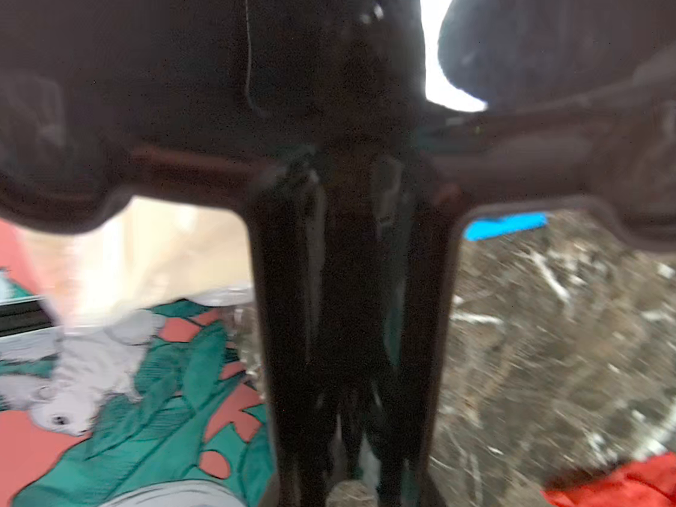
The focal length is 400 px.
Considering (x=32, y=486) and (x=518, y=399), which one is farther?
(x=32, y=486)

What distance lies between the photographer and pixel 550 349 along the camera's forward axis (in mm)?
305

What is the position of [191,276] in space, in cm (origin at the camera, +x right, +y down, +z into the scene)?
(-9.6, 1.5, 27.0)

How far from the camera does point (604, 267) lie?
0.904 feet

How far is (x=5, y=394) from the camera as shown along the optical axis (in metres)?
0.522

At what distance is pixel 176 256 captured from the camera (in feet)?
0.832

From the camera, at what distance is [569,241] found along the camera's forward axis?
291 mm

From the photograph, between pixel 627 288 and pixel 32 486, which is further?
pixel 32 486

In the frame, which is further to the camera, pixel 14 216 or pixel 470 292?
pixel 470 292

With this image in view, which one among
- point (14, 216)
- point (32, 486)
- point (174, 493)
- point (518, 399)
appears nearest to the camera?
point (14, 216)

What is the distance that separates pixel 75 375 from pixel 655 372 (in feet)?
2.182

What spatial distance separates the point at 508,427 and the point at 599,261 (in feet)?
0.492

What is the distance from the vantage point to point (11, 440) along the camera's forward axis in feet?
1.610

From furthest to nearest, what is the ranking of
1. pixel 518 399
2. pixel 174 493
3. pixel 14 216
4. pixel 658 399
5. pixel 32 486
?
pixel 174 493, pixel 32 486, pixel 518 399, pixel 658 399, pixel 14 216

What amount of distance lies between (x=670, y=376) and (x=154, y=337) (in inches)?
26.13

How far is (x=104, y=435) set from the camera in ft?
1.761

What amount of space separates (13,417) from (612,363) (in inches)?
25.49

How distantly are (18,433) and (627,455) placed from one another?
636 millimetres

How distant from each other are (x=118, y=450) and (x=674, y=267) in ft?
2.026

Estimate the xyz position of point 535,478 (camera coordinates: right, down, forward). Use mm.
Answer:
(162, 173, 322)

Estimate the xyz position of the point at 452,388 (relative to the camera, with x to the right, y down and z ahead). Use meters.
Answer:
(0.107, 0.118, 0.370)

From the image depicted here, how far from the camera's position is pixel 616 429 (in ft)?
0.912

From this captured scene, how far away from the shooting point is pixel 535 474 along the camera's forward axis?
0.322 meters
